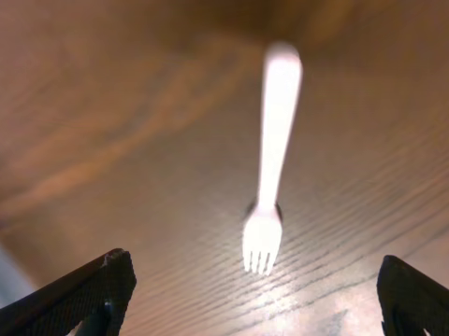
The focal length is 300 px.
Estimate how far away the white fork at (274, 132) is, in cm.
21.5
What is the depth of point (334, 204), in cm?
21.6
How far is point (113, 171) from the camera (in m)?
0.228
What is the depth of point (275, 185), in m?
0.216
